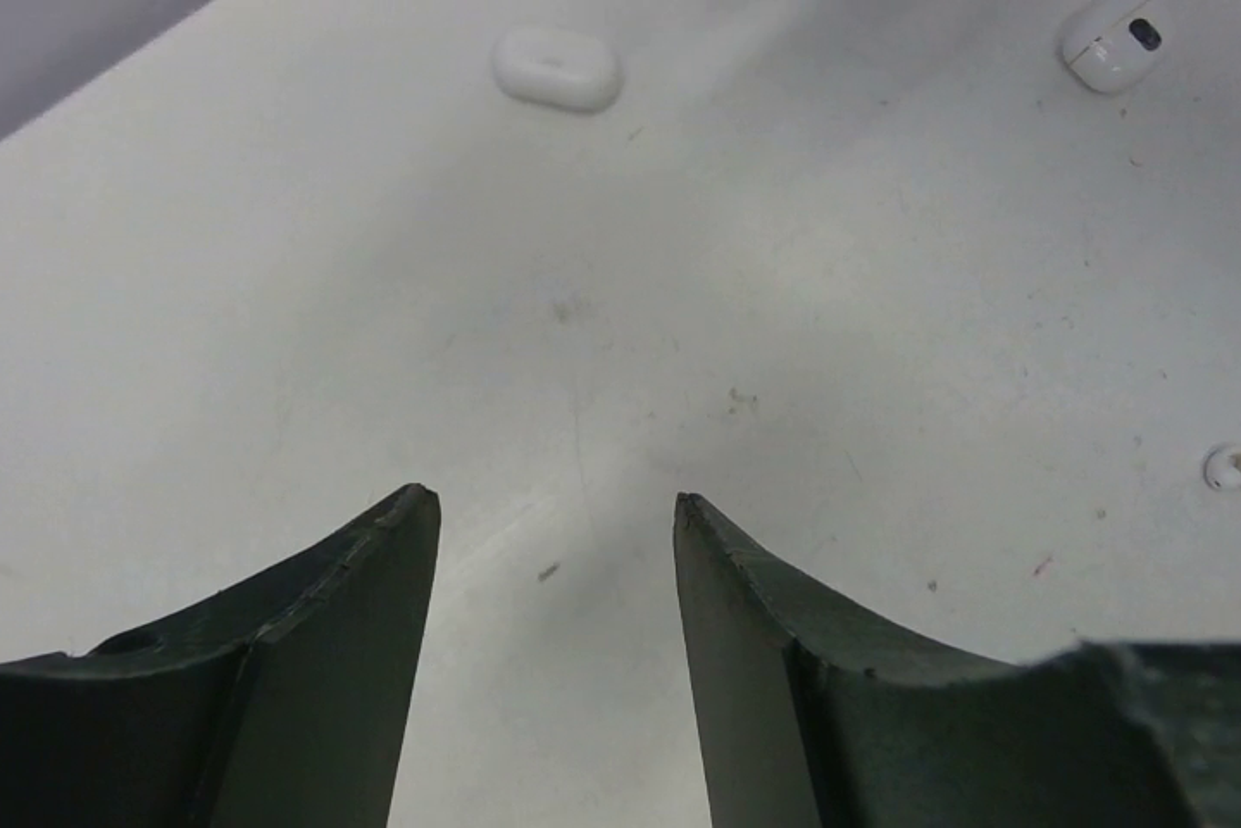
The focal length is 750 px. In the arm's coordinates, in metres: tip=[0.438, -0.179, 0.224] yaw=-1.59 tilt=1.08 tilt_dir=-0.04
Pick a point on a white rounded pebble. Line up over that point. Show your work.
White rounded pebble: at (557, 69)
Where the gripper would land: (554, 543)
Offset right in the picture ≈ -0.002 m
Offset up in the picture ≈ 0.238 m
Picture right, in the arm's axes = (cos(yaw), sin(yaw)) = (cos(-1.59), sin(-1.59)) = (-0.019, -1.000)
Picture up, in the arm's axes = (-sin(yaw), cos(yaw)) = (1.000, -0.019)
Move = offset right × picture right + offset up × picture up = -0.002 × (-0.019, -1.000) + 0.238 × (1.000, -0.019) = (0.238, -0.003) m
Goal = tip + move = (0.438, -0.179) + (0.238, -0.003) = (0.676, -0.182) m
Distance to move = √(0.238² + (-0.003)²) = 0.238 m
Lined up before moving (within 0.02 m)? 0.238 ≥ 0.02, so no
